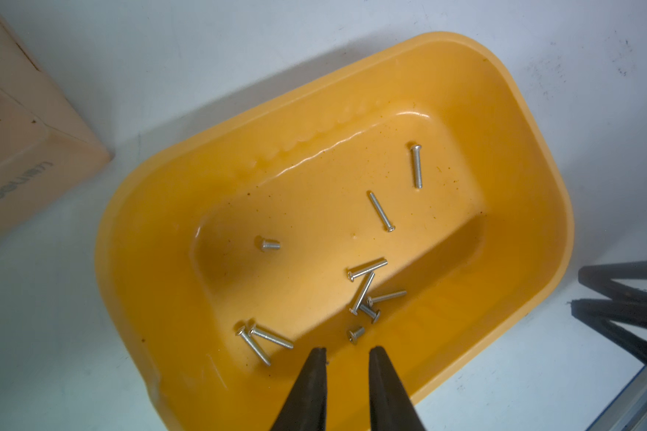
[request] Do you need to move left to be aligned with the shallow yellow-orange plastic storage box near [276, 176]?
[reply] Yes
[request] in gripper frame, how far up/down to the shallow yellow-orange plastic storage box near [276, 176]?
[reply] Go 3.1 cm up.
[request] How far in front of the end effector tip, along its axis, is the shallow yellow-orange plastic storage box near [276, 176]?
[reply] 11.7 cm along the approach axis.
